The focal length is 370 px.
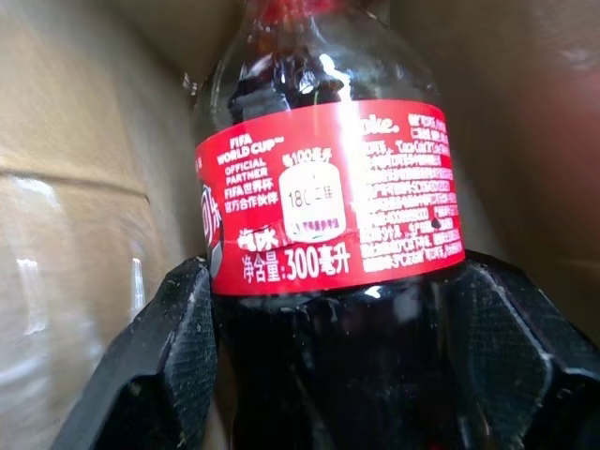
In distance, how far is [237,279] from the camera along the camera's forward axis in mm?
75

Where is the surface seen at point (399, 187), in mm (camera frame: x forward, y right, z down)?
(72, 20, -7)

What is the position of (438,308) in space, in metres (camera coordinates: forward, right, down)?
(0.075, 0.029, 0.017)

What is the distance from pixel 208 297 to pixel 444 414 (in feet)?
0.181

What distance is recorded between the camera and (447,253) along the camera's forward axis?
77mm

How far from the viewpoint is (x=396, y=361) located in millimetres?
70

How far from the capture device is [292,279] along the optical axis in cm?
7.0

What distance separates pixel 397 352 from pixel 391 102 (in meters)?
0.049

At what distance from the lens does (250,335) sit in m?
0.074

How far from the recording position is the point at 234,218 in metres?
0.076

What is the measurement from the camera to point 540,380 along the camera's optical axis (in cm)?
6.1

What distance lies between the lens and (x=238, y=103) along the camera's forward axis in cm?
7.9

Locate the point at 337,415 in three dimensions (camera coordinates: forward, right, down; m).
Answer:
(0.071, 0.008, 0.036)

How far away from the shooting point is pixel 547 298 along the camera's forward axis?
0.071 m

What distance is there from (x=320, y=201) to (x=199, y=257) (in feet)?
0.126

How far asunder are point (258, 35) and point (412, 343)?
0.241ft

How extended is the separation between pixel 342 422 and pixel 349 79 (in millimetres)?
67

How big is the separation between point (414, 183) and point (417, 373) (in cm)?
3.7
